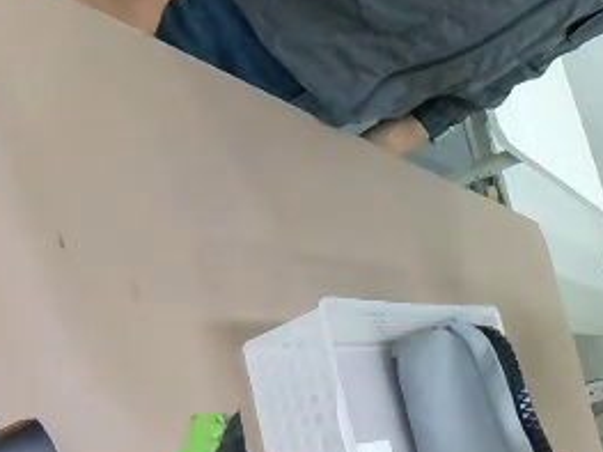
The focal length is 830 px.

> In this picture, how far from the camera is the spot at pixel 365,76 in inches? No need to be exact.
Roughly 29 inches from the viewpoint.
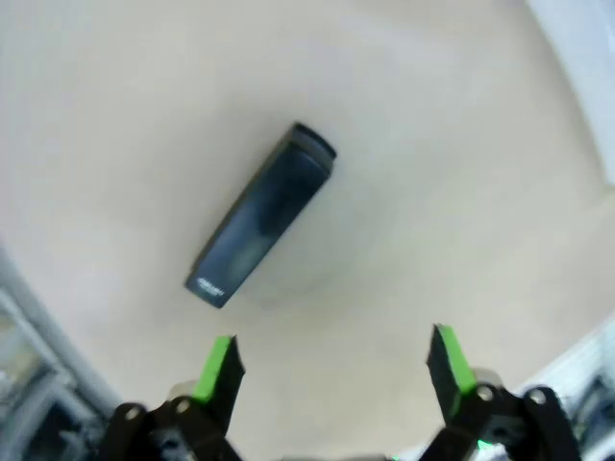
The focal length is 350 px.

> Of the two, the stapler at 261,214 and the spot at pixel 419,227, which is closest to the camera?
The stapler at 261,214 is closer to the camera.
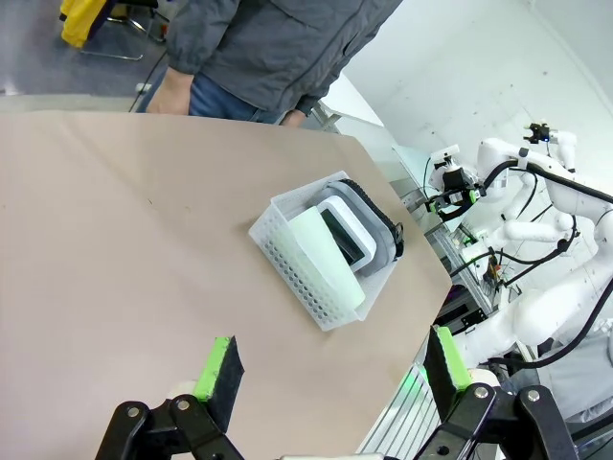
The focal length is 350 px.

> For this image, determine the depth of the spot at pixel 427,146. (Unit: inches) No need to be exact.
Somewhere near 134 inches.
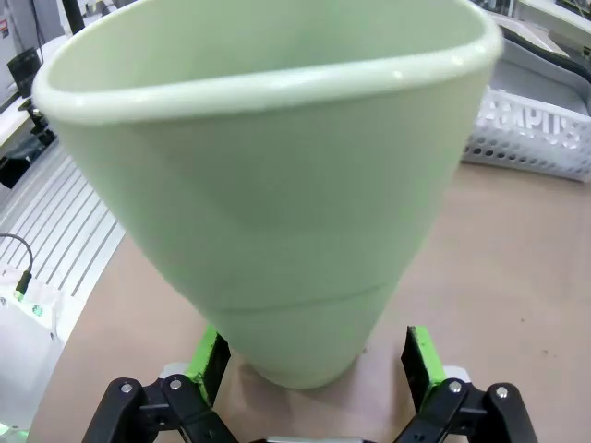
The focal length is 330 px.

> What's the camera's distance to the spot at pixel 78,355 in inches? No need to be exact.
Estimated at 7 inches.
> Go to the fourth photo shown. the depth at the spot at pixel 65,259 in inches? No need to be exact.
About 15 inches.
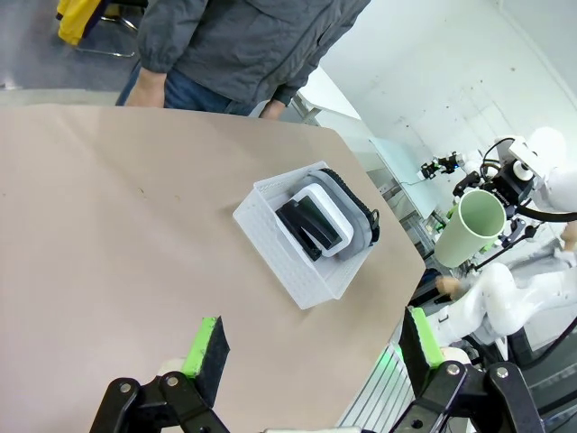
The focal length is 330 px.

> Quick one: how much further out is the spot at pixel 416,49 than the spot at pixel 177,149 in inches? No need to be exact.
My estimate is 104 inches.
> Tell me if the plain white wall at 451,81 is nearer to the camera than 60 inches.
No.
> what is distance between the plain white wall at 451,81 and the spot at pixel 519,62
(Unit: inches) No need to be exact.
I get 34 inches.
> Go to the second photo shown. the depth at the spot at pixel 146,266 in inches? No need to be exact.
9 inches from the camera.
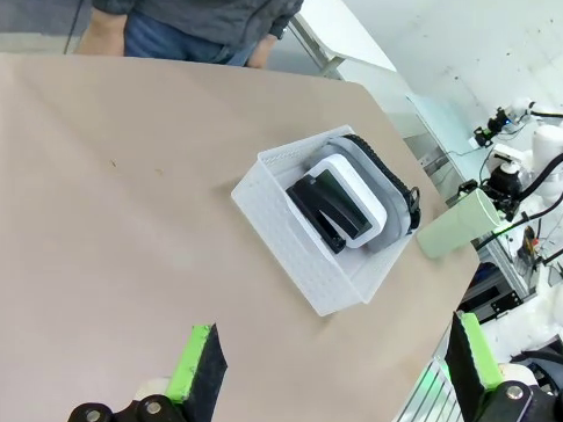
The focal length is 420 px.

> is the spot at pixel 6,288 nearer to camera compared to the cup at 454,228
Yes.
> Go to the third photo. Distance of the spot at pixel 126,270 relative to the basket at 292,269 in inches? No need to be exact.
About 9 inches apart.
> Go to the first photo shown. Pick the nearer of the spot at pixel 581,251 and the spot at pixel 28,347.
The spot at pixel 28,347 sits closer.
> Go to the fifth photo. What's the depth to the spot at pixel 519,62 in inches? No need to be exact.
That's 101 inches.
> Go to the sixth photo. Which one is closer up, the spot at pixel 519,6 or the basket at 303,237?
That's the basket at 303,237.
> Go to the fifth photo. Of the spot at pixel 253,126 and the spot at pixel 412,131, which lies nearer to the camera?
Closer: the spot at pixel 253,126
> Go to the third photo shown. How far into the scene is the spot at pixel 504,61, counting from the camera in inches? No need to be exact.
Around 112 inches.
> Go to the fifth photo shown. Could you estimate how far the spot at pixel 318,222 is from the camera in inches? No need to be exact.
It's roughly 24 inches from the lens.
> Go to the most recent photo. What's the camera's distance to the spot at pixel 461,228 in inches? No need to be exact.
Estimated at 29 inches.
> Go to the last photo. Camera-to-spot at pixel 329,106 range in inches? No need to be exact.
Estimated at 35 inches.
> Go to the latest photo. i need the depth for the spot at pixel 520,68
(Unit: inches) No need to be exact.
The spot at pixel 520,68 sits about 116 inches away.
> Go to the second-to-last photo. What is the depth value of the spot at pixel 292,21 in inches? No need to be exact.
It's about 23 inches away.
